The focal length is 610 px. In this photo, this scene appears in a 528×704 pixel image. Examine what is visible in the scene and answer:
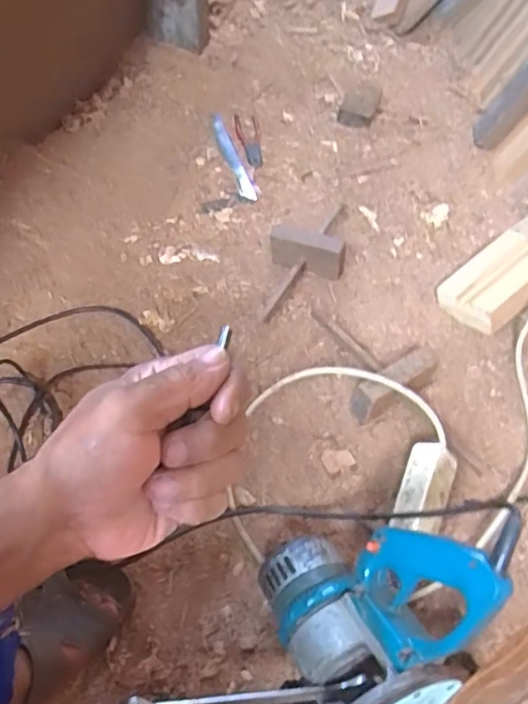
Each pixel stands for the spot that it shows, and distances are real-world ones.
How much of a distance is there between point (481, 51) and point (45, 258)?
4.051ft

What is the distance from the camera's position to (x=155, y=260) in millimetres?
1143

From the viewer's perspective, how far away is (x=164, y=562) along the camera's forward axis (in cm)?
78.5

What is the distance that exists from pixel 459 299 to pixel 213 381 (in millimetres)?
843

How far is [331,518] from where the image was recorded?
0.803 metres

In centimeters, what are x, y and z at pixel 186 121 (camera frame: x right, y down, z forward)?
(-18.0, -52.4, 141.1)

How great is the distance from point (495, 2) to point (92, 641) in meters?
1.707

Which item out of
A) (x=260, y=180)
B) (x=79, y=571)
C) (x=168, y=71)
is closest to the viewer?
(x=79, y=571)

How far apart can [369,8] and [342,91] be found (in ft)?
1.165

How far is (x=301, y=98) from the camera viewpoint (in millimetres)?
1530

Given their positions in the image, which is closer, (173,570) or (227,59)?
(173,570)

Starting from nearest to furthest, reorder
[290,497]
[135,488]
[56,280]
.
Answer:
[135,488], [290,497], [56,280]

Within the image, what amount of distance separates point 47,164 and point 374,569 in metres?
0.957

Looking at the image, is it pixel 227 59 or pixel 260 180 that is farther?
pixel 227 59

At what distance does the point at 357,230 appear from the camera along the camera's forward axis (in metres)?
1.227

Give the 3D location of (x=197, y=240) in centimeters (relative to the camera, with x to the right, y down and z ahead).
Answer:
(-13.3, -21.7, 119.6)

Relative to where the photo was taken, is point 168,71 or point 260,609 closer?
point 260,609

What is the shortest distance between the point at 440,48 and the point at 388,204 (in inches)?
27.08

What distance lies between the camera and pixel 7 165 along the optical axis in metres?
1.121

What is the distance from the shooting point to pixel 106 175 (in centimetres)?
122.5

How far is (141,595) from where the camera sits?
2.501 ft

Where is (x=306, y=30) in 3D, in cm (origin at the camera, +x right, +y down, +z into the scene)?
(10.8, -86.9, 172.8)

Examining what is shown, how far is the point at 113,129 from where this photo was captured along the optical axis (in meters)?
1.331
